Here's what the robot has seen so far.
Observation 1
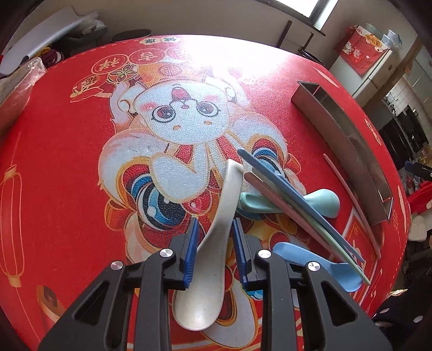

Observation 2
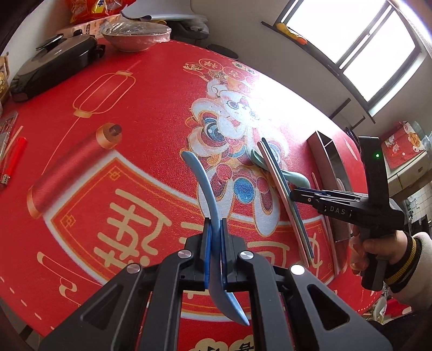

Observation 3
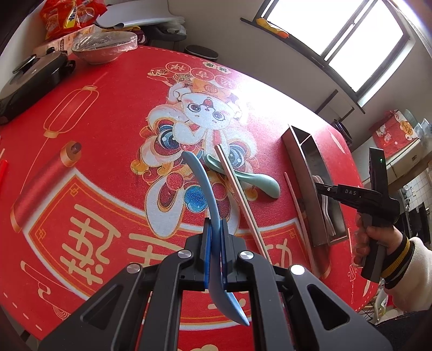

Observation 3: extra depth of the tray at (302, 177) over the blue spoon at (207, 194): 18.9 centimetres.
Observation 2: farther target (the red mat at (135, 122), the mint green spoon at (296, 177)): The mint green spoon.
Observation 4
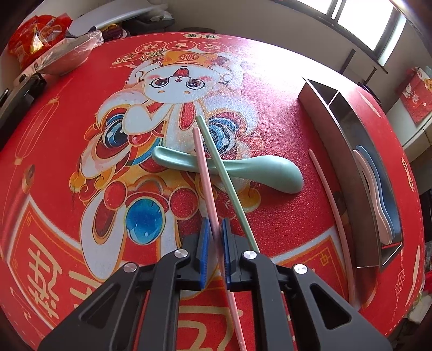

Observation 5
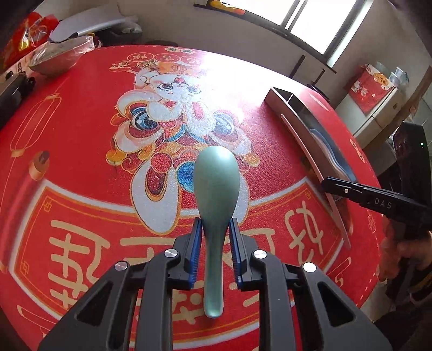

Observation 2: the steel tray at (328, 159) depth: 30.8 centimetres.
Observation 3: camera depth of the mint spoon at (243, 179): 26.0 centimetres.
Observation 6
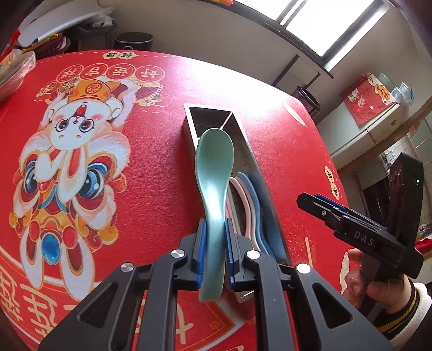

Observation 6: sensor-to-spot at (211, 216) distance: 12.0 centimetres.
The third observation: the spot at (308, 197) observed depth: 28.7 centimetres.
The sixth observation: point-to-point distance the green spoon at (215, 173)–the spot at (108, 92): 28.1 centimetres.
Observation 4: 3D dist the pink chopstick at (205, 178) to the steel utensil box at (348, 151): 16.3 centimetres.
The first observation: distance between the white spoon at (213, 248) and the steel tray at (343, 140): 24.0 centimetres.
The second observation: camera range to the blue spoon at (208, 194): 12.0 centimetres.
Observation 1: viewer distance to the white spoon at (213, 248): 10.7 centimetres.
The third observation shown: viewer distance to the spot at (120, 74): 29.4 centimetres.
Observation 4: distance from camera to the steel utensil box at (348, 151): 14.2 centimetres.
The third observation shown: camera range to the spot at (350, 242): 30.9 centimetres.
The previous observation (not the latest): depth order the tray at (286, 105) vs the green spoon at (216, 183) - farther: The tray.
